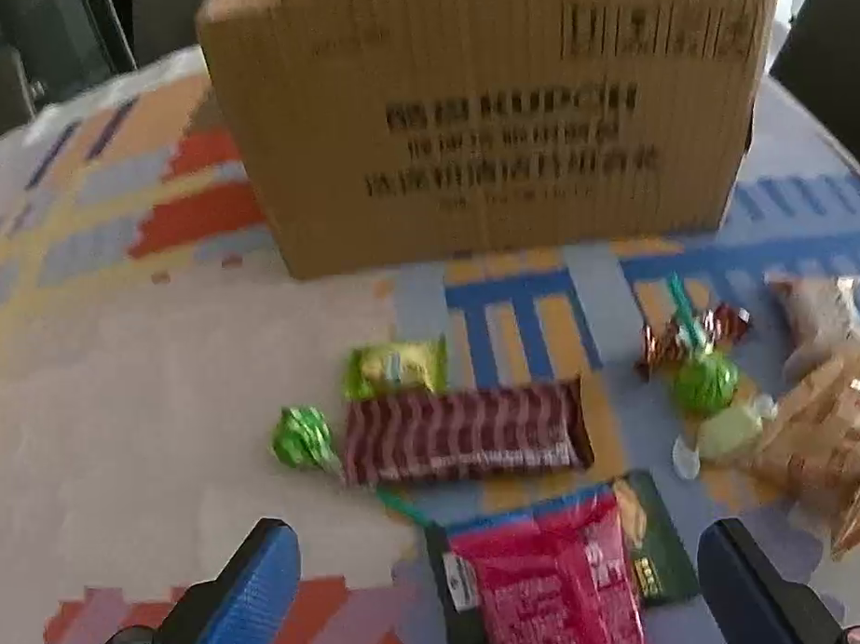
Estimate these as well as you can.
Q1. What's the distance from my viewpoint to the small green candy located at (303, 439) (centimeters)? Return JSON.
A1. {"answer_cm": 20.8}

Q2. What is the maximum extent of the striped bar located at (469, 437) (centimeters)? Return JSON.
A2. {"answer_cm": 9.5}

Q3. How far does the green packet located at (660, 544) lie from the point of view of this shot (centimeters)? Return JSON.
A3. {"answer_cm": 19.0}

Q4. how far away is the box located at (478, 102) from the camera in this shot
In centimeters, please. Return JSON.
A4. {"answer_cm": 20.8}

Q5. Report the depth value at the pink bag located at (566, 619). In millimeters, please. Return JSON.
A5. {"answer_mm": 160}

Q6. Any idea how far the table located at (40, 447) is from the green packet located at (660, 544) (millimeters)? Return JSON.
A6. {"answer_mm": 308}

